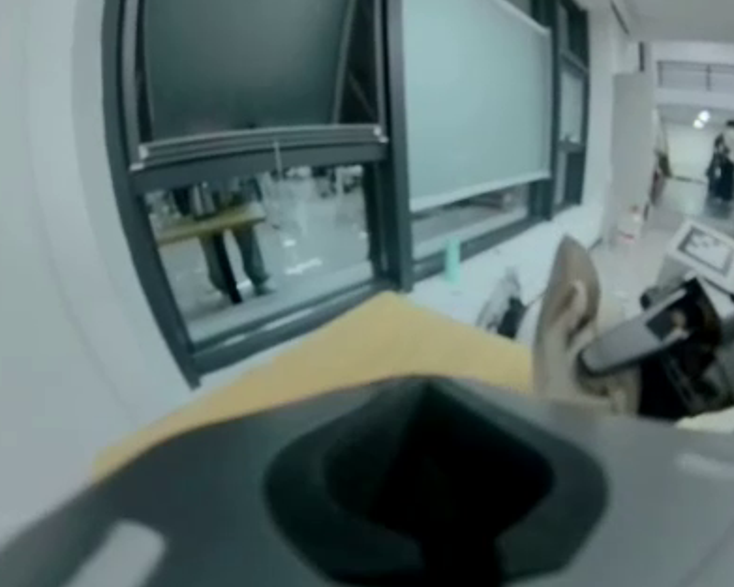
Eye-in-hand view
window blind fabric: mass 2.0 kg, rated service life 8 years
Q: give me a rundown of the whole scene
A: Indoor space with white walls and dark-framed windows, with blinds partly pulled down. A dark gripper-like part fills the bottom of the frame, with a yellowish surface behind it and a cluttered area with tan and black items on the right. Someone's legs are visible through the window, and there's a bright open area in the far background.
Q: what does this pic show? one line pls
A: A blurry wide-angle indoor view over a dark gripper part, looking toward dark-framed windows, a yellowish surface and some clutter on the right.
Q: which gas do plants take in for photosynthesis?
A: Carbon dioxide
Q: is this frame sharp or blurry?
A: Blurry, low detail
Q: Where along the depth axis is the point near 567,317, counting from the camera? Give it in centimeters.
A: The depth is 20.2 cm.
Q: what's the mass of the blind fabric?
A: The blind fabric's mass is 2.0 kg.
